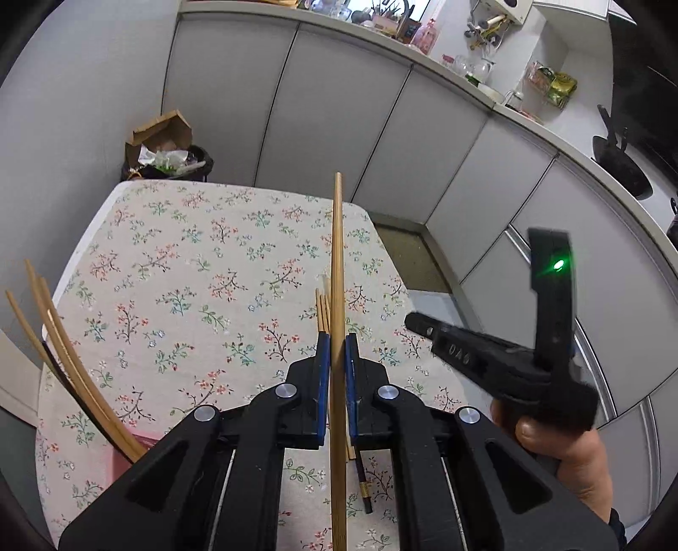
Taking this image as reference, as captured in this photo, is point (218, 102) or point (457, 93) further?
point (457, 93)

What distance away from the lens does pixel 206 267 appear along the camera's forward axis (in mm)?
352

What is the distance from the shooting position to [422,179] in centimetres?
103.1

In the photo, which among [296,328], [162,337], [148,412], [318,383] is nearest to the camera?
[318,383]

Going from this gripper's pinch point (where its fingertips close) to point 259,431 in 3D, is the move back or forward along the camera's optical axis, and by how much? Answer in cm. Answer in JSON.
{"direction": "back", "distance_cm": 7.0}

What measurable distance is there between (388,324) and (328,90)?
76.1 centimetres

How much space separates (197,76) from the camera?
0.558m

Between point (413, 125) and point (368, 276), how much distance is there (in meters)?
0.719

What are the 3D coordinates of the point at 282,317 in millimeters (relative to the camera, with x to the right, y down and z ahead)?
(-78, 54, 347)

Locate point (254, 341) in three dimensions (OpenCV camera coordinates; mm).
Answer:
(-105, 80, 308)

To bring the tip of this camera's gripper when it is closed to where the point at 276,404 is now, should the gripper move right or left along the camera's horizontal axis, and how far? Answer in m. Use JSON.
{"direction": "left", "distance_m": 0.019}

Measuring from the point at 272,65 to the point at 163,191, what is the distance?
54.5 centimetres

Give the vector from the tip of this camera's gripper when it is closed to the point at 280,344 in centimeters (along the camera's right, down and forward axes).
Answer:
(-7.4, 5.0, 18.8)

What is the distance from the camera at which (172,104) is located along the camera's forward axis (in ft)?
1.974

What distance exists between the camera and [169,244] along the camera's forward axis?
13.73 inches

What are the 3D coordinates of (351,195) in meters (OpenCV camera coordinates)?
(0.051, -0.341, 1.046)

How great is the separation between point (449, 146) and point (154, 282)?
3.573ft

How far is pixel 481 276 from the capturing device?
878mm

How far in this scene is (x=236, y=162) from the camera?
0.835 meters

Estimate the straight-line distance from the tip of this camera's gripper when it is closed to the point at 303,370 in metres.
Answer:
0.039

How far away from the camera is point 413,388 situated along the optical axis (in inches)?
13.15

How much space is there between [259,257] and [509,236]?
0.807 meters

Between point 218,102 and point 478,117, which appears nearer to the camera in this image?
point 218,102

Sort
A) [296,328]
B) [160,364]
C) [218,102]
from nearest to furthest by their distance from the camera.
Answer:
[160,364]
[296,328]
[218,102]

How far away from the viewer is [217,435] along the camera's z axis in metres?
0.061

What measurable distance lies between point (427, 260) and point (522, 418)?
3.698ft

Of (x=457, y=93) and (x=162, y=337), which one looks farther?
(x=457, y=93)
